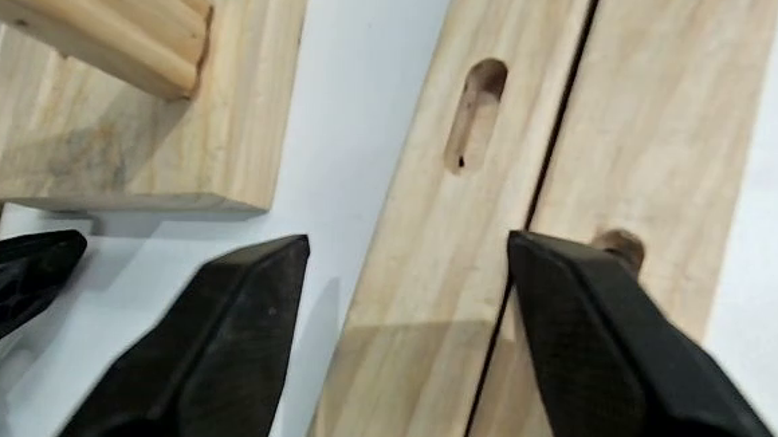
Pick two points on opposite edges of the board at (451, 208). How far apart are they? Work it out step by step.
Real size: about 3.6 cm
Edge pixels: (391, 191), (515, 227)
Size in pixels = sqrt((515 - 391)^2 + (227 - 191)^2) = 129 px
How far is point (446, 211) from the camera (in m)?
0.109
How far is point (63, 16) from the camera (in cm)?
10.4
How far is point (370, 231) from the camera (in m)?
0.128
